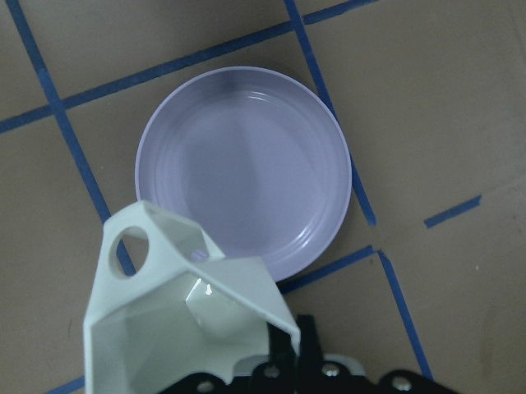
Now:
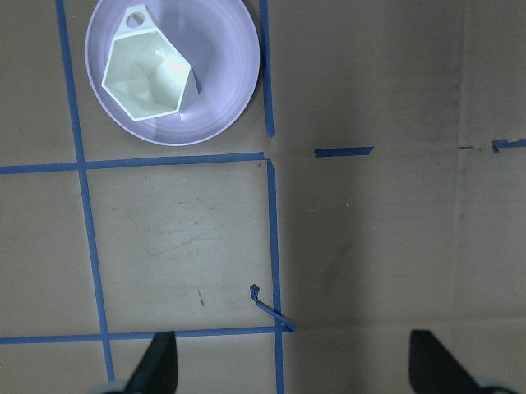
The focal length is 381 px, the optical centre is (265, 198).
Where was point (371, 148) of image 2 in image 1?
[480, 197]
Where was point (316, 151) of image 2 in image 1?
[425, 222]
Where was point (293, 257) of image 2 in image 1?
[441, 350]
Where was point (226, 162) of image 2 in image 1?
[333, 272]
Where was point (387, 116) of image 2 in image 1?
[483, 158]
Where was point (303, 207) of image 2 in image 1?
[433, 289]
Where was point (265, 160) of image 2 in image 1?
[376, 253]
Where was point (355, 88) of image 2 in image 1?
[442, 140]
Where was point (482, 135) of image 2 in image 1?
out of view
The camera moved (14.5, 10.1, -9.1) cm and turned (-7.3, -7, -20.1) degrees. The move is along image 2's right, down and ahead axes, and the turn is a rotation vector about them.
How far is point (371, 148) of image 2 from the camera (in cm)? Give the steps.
Same point in image 1: (480, 197)
Lens distortion: small
With the camera's turn undone = (480, 197) rotated by (7.3, 7, 20.1) degrees = (539, 236)
Shift in x = 539 - 371 = 168 px
Pixels from centre = 539 - 265 = 274 px
Depth = (focal length × move right - pixels from centre × move ahead) / shift = (381 × 14.5 - 274 × (-9.1)) / 168 = (5524.5 - (-2493.4)) / 168 = 8017.9 / 168 = 47.7 cm
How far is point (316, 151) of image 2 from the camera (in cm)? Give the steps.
Same point in image 1: (425, 222)
Lens distortion: small
With the camera's turn undone = (425, 222) rotated by (7.3, 7, 20.1) degrees = (469, 239)
Shift in x = 469 - 316 = 153 px
Pixels from centre = 469 - 265 = 204 px
Depth = (focal length × move right - pixels from centre × move ahead) / shift = (381 × 14.5 - 204 × (-9.1)) / 153 = (5524.5 - (-1856.4)) / 153 = 7380.9 / 153 = 48.2 cm
